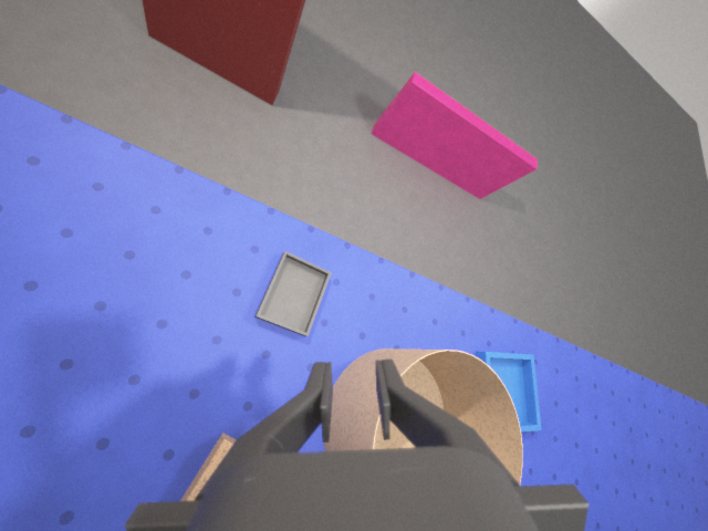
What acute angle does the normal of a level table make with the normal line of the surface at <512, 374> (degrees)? ~0°.
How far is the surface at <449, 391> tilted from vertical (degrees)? ~0°.
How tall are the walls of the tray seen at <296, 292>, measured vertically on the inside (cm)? ~1 cm.
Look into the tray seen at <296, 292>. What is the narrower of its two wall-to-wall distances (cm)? ~6 cm.
